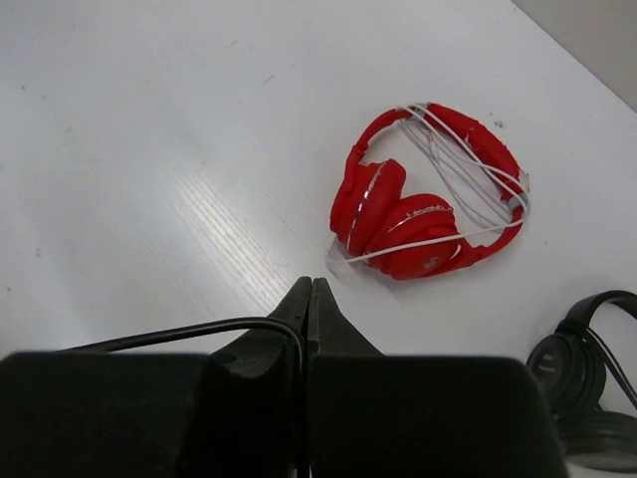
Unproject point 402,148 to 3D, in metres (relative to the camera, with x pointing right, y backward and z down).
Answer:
(0.082, -0.425, -0.095)

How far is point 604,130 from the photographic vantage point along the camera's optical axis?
17.64 inches

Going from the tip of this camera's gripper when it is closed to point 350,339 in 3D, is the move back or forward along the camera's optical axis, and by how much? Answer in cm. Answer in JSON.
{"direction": "back", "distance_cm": 6.1}

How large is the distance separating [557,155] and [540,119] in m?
0.047

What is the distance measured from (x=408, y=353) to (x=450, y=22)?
1.300 ft

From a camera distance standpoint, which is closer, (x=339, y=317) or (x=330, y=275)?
(x=339, y=317)

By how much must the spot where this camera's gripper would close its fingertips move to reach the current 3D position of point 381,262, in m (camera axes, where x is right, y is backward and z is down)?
(0.053, -0.189, 0.004)

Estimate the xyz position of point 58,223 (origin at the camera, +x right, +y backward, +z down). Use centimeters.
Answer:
(-26.5, -38.0, -1.2)

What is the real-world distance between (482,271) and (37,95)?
19.90 inches

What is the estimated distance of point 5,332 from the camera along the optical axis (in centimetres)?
35.1

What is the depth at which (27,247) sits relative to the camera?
372mm

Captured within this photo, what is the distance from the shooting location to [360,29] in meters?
0.466

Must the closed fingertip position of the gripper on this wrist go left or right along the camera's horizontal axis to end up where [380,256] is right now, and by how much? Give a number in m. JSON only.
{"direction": "right", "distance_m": 0.051}

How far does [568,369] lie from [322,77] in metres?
0.377

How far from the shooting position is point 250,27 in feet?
1.497

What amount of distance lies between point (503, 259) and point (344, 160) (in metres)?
0.193

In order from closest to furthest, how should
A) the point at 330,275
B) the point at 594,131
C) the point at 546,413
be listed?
the point at 546,413, the point at 330,275, the point at 594,131

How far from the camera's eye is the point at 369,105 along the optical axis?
438mm

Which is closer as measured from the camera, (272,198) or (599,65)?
(272,198)

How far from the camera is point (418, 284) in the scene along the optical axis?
38.5cm

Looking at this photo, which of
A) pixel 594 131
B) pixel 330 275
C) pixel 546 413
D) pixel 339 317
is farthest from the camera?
pixel 594 131

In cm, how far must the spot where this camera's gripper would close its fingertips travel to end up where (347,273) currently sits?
23.7

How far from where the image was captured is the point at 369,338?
36.9cm

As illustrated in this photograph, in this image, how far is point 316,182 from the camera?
40.8cm

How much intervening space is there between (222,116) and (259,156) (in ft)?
0.208

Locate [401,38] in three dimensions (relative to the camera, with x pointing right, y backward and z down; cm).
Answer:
(8.9, -46.6, -23.7)

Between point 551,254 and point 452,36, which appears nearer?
point 551,254
